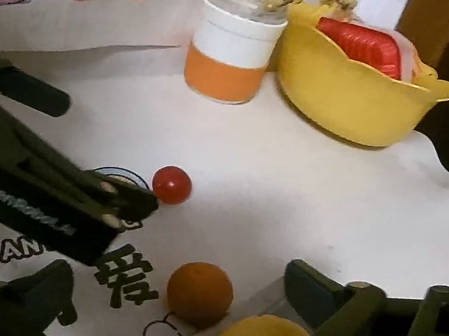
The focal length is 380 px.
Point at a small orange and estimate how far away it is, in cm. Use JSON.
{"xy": [199, 290], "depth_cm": 17.4}
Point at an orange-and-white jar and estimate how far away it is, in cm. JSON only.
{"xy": [235, 36], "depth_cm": 31.0}
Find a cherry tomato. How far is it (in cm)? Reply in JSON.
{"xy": [170, 182], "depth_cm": 23.5}
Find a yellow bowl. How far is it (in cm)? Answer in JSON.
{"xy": [345, 95], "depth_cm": 31.4}
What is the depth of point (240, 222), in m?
0.248
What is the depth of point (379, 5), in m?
0.436
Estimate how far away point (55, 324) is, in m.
0.164
